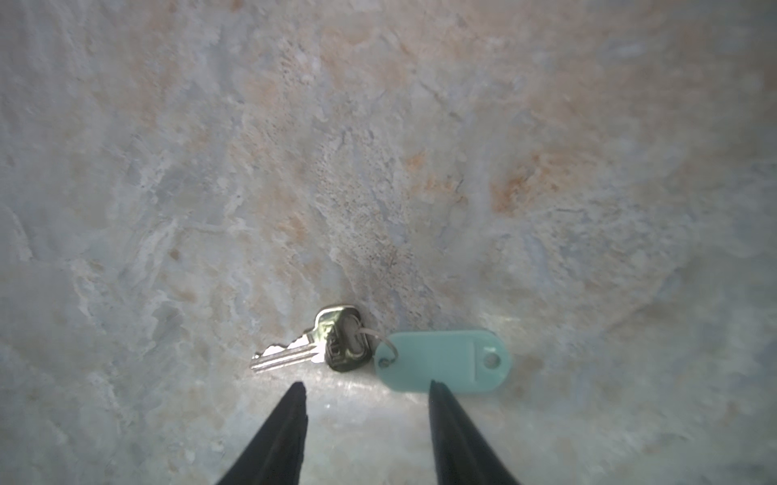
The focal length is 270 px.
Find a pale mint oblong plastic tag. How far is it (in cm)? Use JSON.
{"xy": [465, 359], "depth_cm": 10.3}
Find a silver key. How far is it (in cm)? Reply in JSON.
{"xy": [306, 349], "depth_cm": 11.2}
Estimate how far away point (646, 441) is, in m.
0.10
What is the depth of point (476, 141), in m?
0.10
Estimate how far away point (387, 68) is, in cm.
9.6
